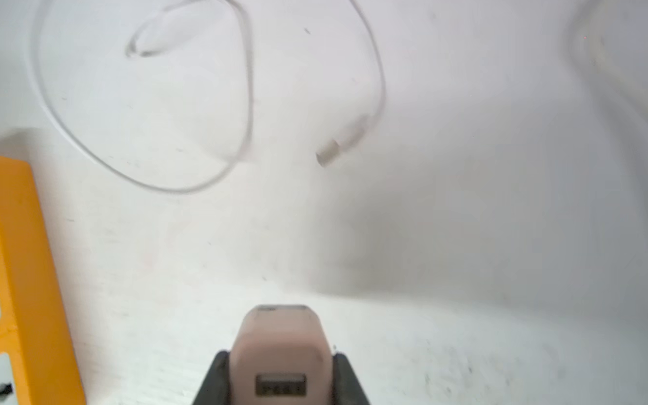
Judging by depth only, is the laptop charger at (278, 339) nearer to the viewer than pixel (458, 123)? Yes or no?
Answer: Yes.
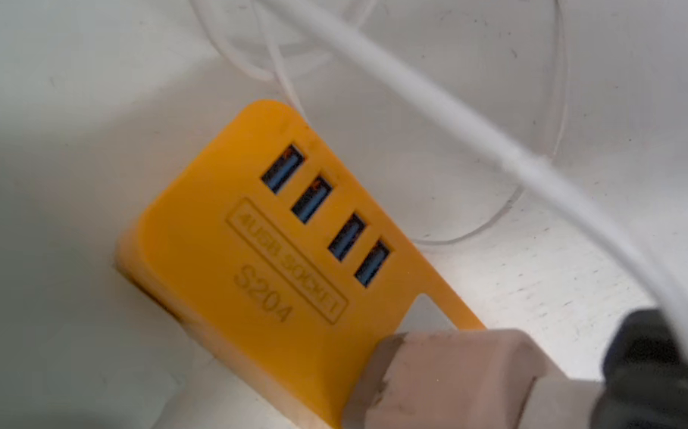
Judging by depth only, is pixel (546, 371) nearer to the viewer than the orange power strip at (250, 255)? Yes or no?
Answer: Yes.
